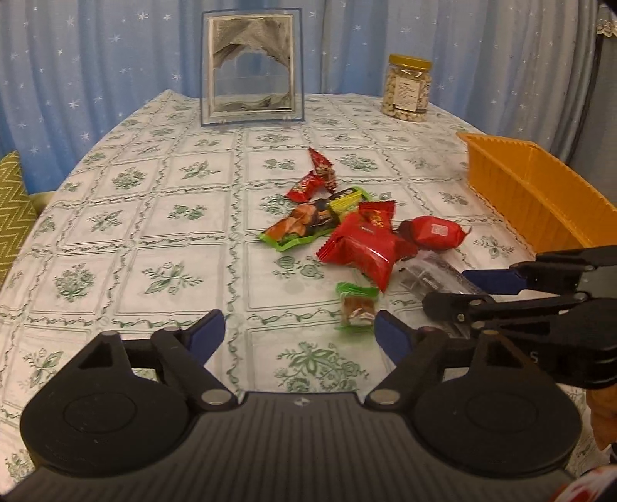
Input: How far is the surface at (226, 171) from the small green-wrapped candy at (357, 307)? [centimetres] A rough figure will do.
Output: About 23 cm
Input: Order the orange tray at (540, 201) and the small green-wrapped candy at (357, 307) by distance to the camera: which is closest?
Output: The small green-wrapped candy
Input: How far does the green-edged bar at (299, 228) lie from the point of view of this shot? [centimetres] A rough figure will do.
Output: About 23 cm
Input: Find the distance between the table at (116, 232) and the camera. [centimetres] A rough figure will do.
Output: About 24 cm
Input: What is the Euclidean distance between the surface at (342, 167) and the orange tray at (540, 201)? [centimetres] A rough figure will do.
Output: About 24 cm
